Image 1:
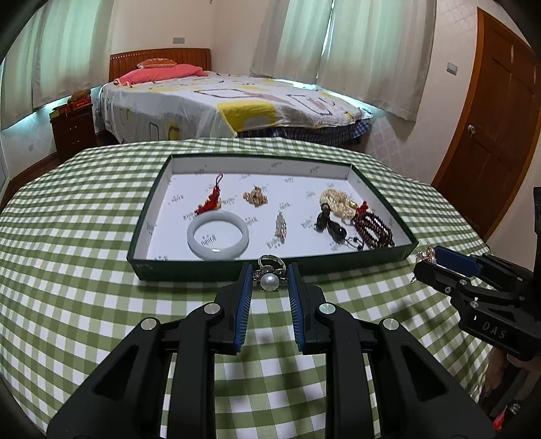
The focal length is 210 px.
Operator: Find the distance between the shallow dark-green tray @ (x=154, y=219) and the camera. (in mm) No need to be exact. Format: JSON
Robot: {"answer_mm": 222}
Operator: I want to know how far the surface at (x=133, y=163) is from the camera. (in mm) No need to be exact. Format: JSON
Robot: {"answer_mm": 326}
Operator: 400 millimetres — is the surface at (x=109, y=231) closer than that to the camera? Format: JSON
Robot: {"answer": true}
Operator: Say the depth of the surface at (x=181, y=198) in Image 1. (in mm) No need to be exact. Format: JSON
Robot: {"answer_mm": 270}
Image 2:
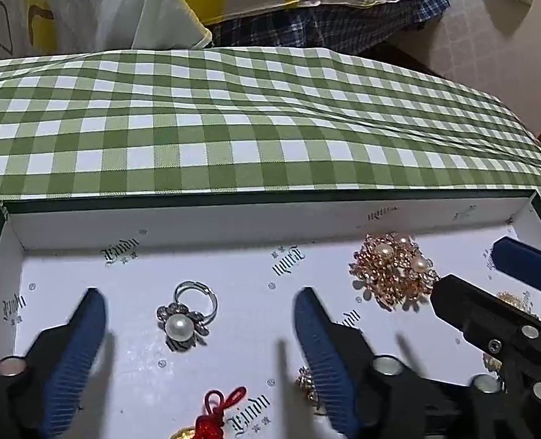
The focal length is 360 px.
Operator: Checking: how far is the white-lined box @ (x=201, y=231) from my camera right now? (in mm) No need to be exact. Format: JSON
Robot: {"answer_mm": 154}
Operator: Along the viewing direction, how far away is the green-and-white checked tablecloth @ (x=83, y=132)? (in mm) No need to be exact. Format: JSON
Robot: {"answer_mm": 184}
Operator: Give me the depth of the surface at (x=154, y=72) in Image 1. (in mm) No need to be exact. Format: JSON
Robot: {"answer_mm": 1369}
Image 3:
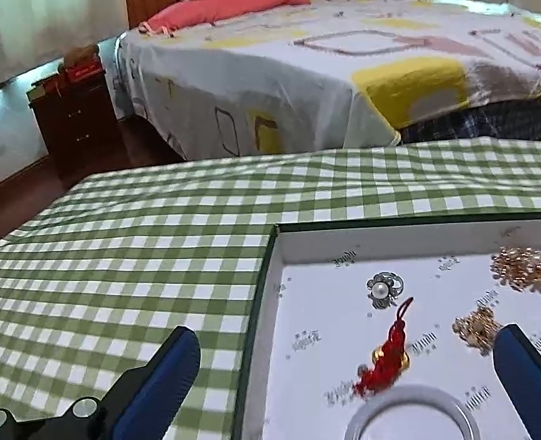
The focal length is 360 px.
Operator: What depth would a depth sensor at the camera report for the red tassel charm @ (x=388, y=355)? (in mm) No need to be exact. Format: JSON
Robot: {"answer_mm": 182}
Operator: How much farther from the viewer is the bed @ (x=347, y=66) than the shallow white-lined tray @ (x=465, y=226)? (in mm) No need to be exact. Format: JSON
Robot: {"answer_mm": 239}
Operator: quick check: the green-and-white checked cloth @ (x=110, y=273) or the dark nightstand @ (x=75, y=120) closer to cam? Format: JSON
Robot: {"answer": "green-and-white checked cloth"}
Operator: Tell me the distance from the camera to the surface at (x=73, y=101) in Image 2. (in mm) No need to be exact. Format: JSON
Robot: {"answer_mm": 206}
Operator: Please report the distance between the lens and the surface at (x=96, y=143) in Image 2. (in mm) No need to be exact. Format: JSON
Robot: {"answer_mm": 182}
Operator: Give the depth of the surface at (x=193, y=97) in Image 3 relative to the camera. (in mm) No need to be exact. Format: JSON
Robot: {"answer_mm": 908}
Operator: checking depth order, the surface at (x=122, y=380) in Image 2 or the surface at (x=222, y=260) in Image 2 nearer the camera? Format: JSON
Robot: {"answer": "surface at (x=122, y=380) in Image 2"}
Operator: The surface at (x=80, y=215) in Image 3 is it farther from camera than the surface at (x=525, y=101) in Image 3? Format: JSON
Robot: {"answer": false}
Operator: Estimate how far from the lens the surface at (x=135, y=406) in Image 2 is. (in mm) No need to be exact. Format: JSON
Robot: {"answer_mm": 116}
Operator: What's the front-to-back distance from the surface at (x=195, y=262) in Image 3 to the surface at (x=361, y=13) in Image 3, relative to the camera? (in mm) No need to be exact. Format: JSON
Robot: {"answer_mm": 830}
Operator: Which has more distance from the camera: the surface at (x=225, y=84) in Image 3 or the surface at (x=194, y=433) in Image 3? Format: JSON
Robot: {"answer": "surface at (x=225, y=84) in Image 3"}
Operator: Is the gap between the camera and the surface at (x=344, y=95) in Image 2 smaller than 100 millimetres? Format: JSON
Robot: {"answer": false}
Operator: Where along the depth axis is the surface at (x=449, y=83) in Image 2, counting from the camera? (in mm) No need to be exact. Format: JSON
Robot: {"answer_mm": 410}
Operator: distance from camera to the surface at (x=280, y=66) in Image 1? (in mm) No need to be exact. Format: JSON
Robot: {"answer_mm": 1587}
